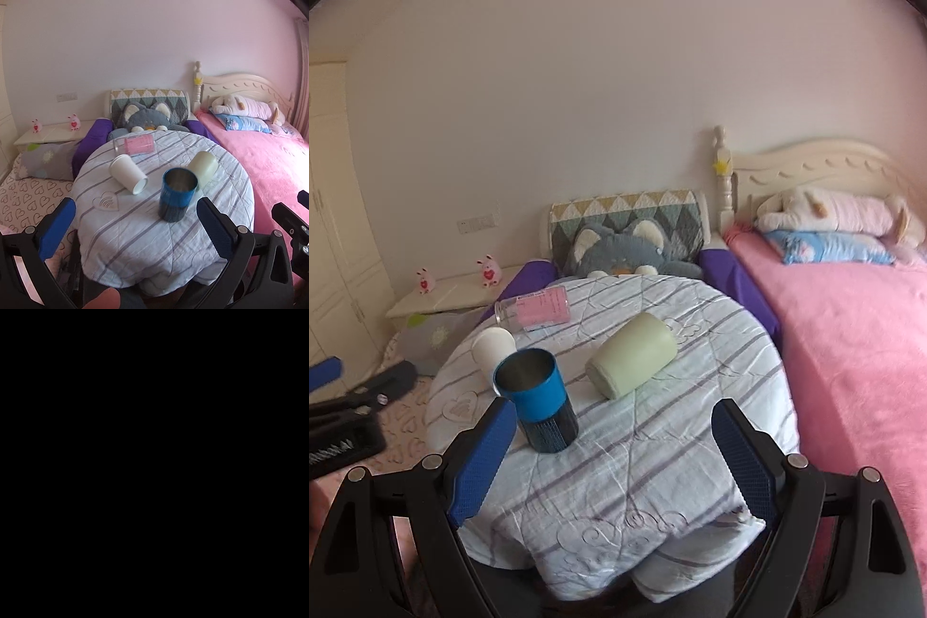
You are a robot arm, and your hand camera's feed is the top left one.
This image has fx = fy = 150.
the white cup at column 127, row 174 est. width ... 6.4 centimetres
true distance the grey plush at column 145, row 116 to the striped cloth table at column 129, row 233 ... 94.9 centimetres
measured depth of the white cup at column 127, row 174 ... 35.9 centimetres
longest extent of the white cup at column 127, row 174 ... 11.0 centimetres
